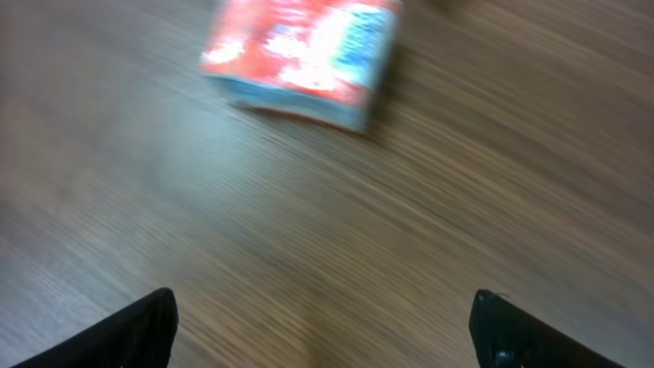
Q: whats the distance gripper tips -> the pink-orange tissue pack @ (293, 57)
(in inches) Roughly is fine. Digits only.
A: 4
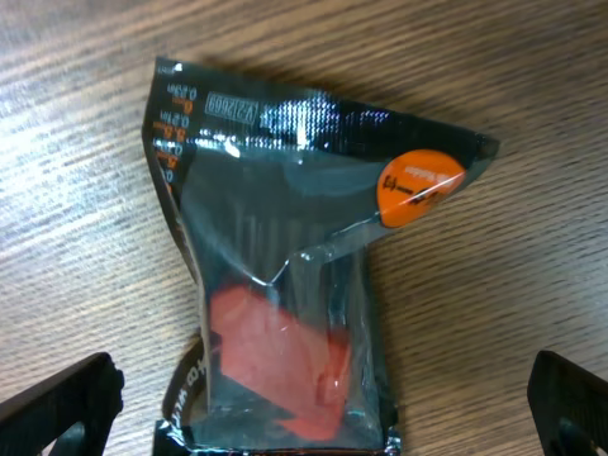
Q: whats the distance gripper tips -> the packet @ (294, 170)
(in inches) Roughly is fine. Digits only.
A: 2
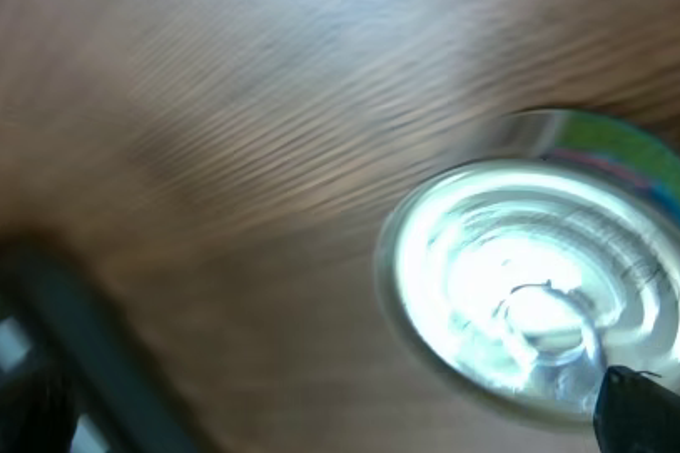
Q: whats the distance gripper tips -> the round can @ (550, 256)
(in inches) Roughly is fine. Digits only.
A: 2
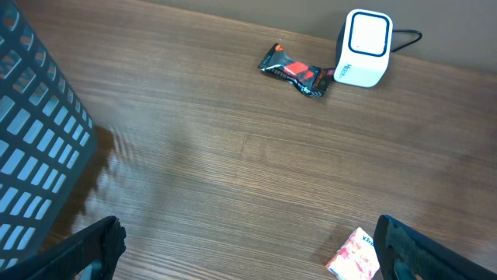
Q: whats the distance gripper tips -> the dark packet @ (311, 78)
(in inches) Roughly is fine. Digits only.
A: 18
